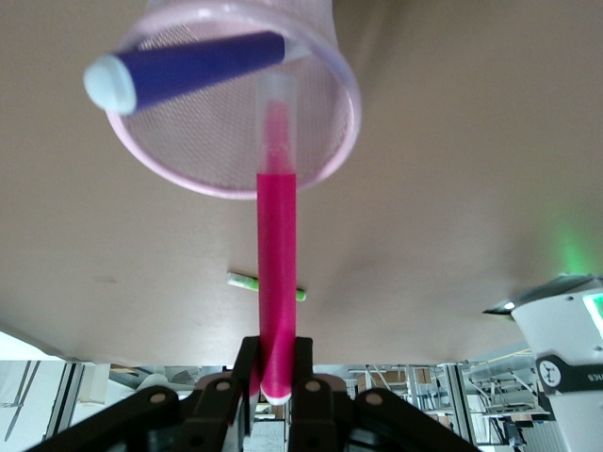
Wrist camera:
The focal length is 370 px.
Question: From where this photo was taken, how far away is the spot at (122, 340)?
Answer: 81.5 cm

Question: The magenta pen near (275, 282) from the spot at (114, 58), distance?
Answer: 8.6 cm

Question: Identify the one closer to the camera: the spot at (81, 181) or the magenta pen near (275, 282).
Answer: the magenta pen near (275, 282)

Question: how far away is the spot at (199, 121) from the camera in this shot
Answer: 16.8 cm

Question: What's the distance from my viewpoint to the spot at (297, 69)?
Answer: 16.2 cm

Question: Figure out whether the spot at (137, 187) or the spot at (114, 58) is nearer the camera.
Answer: the spot at (114, 58)

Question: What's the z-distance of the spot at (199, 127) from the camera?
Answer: 16.7 cm

